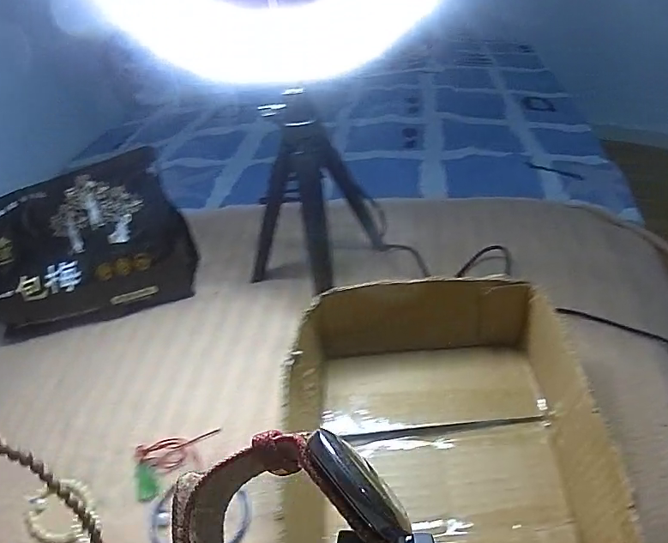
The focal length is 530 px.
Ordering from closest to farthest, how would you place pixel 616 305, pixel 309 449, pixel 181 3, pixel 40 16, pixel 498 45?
pixel 309 449 < pixel 181 3 < pixel 616 305 < pixel 40 16 < pixel 498 45

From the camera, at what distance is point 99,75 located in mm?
1117

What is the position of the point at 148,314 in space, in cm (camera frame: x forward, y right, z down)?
(50.1, -18.3, 3.6)

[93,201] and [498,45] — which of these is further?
[498,45]

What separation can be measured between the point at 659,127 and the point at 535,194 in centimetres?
128.7

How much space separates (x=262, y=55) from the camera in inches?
14.09

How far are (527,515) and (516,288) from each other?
162 mm

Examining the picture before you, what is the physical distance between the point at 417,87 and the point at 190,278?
0.700 metres

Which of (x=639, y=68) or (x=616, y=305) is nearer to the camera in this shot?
(x=616, y=305)

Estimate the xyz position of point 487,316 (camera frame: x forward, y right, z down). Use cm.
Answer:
(38.2, 11.4, 3.2)

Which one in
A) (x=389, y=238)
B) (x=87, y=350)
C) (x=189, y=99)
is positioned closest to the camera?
(x=87, y=350)

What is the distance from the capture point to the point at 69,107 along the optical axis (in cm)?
102.3

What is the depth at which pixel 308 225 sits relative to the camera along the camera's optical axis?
0.423m

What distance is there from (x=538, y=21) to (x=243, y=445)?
154.2 cm

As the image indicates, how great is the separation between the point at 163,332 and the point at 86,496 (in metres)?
0.176

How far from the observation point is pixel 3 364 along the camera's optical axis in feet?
1.575

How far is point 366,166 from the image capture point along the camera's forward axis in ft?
2.388

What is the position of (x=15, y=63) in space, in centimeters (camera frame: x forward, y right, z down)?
(84.2, -61.1, -44.8)

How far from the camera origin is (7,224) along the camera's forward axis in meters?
0.464

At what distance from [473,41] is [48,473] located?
1456mm

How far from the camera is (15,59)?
838 mm

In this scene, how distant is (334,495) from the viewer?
0.347ft

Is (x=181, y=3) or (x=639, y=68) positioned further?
(x=639, y=68)
